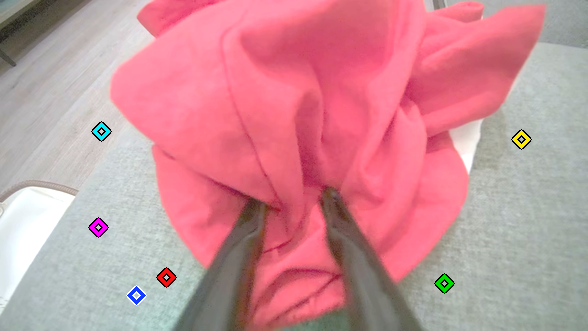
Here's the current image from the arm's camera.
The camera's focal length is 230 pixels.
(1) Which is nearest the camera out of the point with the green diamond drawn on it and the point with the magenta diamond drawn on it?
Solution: The point with the green diamond drawn on it is nearer the lens.
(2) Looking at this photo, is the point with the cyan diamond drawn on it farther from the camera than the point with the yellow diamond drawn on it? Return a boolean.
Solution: True
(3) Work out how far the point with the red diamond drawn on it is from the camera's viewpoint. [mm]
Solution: Around 111 millimetres.
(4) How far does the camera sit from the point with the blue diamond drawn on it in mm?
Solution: Its depth is about 109 millimetres.
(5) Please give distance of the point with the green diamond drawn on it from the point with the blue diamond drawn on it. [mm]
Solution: approx 144 millimetres
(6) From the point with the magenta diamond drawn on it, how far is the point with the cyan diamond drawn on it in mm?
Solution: My estimate is 758 millimetres.
